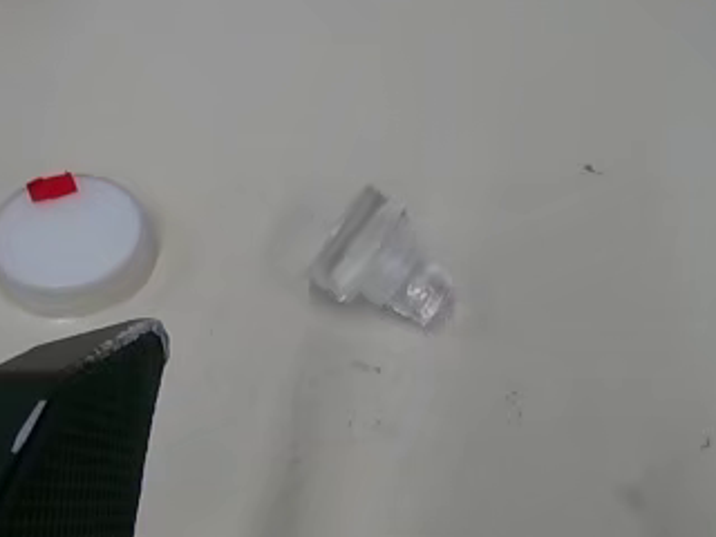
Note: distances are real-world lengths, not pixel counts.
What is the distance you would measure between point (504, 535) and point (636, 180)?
11.2 centimetres

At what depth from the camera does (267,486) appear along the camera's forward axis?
18.3cm

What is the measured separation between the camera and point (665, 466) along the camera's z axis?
0.187m

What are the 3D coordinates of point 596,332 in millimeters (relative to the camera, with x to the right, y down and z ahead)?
(58, 15, 210)

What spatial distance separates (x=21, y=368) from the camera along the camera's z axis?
76 mm

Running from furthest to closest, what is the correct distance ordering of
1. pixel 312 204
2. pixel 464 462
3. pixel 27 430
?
pixel 312 204, pixel 464 462, pixel 27 430

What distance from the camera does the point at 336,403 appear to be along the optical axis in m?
0.196

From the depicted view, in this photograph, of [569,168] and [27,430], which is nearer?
[27,430]

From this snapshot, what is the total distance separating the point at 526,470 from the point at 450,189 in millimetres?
82

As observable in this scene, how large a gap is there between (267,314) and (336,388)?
2.6cm

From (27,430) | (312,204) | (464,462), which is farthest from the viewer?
(312,204)

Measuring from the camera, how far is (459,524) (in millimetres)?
179

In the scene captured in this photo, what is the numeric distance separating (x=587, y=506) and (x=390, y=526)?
0.137 feet

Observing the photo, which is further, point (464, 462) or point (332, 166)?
point (332, 166)

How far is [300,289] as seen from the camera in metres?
0.215

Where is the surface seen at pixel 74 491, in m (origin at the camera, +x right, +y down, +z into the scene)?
(-0.024, 0.019, 0.075)

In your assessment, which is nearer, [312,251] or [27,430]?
[27,430]

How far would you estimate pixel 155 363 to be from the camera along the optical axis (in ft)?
0.325

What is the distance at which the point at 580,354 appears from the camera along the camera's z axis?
0.206 metres

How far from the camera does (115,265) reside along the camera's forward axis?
0.686 ft

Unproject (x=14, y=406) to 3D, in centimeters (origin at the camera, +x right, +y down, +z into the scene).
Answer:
(-2.8, 1.1, 7.1)

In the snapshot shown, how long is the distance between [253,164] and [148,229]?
1.47 inches

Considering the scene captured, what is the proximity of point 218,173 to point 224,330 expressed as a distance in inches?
2.00
